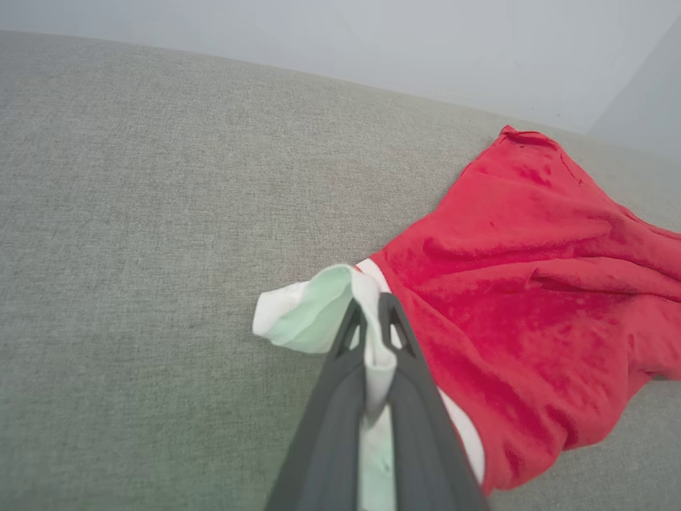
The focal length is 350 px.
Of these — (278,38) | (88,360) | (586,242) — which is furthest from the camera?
(278,38)

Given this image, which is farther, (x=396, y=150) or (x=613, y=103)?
(x=613, y=103)

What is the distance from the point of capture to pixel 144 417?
0.150 meters

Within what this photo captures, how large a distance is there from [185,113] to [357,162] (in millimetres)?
129

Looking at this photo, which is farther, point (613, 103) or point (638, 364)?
point (613, 103)

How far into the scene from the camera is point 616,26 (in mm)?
506

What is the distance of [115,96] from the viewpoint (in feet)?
0.870

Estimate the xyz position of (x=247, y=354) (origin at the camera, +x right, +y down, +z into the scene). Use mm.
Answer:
(-43, 46, 168)

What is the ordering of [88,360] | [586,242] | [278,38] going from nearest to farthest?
[88,360] < [586,242] < [278,38]

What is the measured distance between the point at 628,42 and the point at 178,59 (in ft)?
2.305

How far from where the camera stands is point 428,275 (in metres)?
0.190

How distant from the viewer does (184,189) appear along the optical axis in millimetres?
215

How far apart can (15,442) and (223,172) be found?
0.159m

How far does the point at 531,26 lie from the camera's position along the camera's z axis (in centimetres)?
49.8

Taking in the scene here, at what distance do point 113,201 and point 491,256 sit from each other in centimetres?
21.5

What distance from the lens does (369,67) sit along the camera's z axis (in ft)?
1.707

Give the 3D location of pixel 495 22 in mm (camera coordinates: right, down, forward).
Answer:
(231, -352, 489)

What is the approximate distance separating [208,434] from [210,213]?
0.114 metres

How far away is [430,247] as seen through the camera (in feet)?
0.633

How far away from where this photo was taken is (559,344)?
0.171 metres

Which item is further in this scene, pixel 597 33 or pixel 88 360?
pixel 597 33

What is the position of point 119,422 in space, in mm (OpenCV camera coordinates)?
(-88, 67, 148)

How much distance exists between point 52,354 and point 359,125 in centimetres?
24.3
